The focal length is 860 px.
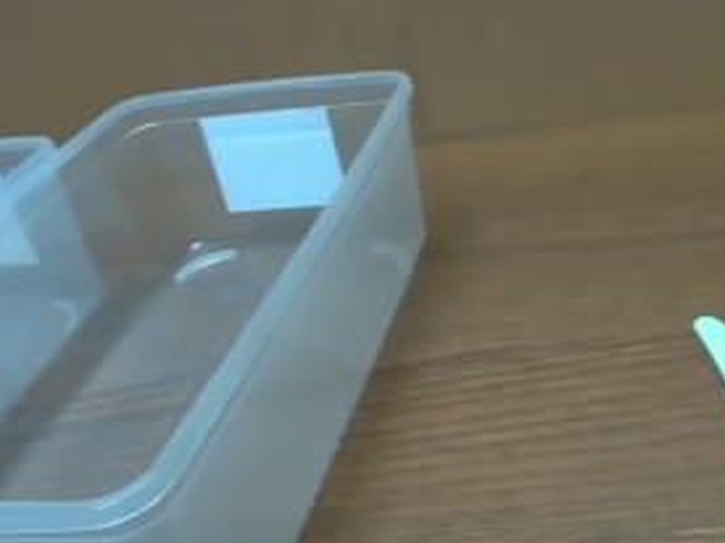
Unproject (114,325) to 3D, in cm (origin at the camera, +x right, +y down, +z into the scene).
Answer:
(-14.0, 3.2, 52.0)

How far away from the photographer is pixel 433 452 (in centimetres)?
36.4

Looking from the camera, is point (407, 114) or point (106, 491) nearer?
point (106, 491)

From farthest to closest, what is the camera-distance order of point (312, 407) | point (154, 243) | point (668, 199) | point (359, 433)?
1. point (154, 243)
2. point (668, 199)
3. point (359, 433)
4. point (312, 407)

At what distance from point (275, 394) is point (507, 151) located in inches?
13.47

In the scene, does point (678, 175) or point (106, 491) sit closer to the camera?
point (106, 491)

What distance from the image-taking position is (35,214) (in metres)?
0.467

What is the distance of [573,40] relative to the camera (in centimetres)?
57.7

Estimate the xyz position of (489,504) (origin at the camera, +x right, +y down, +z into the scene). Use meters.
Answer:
(0.050, 0.092, 0.331)

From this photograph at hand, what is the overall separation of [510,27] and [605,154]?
109mm

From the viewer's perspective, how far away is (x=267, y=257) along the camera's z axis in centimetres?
54.7

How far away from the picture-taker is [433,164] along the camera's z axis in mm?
610

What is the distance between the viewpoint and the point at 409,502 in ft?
1.129

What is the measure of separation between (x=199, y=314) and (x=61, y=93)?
0.869 ft

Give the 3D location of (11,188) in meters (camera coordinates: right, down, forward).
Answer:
(-0.172, -0.041, 0.460)

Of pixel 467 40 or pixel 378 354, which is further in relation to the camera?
pixel 467 40

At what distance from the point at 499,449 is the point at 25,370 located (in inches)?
10.65

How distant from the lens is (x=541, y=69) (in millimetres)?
593

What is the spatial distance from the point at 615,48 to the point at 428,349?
0.919 ft

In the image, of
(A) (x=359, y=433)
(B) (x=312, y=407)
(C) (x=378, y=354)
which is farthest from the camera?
(C) (x=378, y=354)

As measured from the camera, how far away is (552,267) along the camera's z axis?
18.13 inches

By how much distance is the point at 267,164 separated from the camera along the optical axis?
52.3 centimetres

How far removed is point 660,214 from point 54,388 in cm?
34.6
